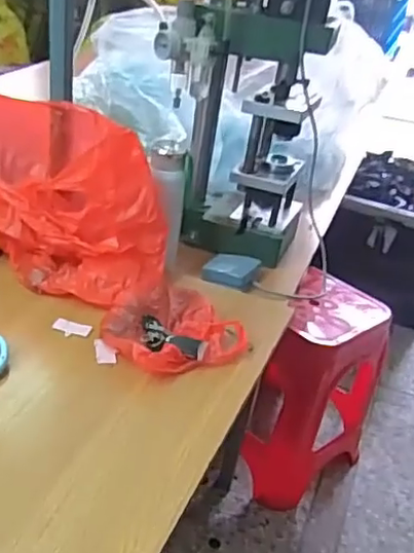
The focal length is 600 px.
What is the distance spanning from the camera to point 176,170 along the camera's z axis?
3.251 feet

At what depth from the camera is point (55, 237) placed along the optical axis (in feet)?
3.067

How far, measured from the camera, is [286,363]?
4.976 ft

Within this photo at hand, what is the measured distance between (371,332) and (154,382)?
91.6 cm

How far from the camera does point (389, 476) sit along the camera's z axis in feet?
6.052

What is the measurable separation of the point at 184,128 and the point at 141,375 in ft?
2.262

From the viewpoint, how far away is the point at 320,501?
166.1cm

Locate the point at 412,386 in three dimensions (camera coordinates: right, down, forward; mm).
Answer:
(749, 431, 2313)

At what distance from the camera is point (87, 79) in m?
1.181

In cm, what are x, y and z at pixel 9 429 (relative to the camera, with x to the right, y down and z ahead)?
(-22.9, 17.8, 64.7)

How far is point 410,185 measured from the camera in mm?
2748

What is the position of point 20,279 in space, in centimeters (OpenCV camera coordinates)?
(-29.9, 0.7, 92.2)

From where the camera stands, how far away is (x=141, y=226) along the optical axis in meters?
0.954

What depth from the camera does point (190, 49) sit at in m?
1.057

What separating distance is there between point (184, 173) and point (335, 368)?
2.382 feet
